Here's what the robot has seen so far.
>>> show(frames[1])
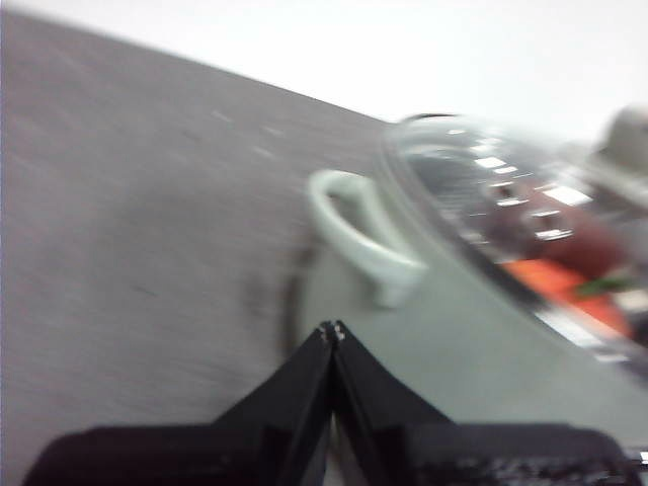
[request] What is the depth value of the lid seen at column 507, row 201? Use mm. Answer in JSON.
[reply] {"estimate_mm": 309}
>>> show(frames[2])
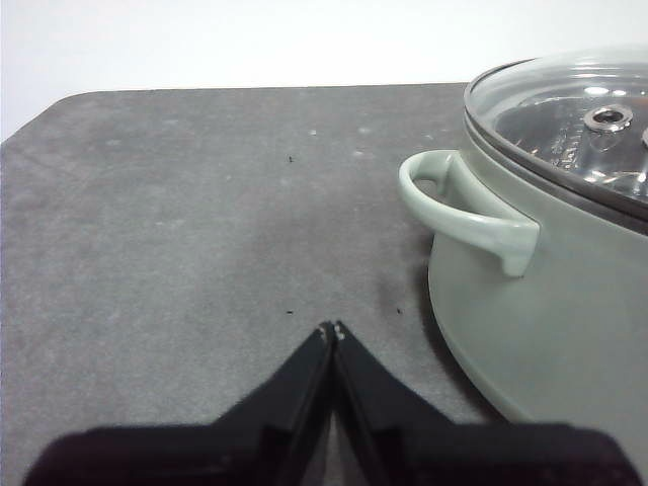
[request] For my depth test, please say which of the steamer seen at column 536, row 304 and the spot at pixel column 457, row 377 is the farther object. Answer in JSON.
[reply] {"estimate": "spot at pixel column 457, row 377"}
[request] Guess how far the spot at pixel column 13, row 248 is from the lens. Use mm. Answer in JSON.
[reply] {"estimate_mm": 373}
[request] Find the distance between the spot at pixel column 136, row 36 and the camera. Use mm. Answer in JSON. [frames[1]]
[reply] {"estimate_mm": 658}
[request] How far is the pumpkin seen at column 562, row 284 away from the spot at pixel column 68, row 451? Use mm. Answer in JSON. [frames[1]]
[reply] {"estimate_mm": 271}
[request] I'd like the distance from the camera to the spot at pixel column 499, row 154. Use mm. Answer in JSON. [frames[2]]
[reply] {"estimate_mm": 188}
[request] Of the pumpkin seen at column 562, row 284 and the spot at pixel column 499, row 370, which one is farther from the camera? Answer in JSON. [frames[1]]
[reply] {"estimate": "pumpkin seen at column 562, row 284"}
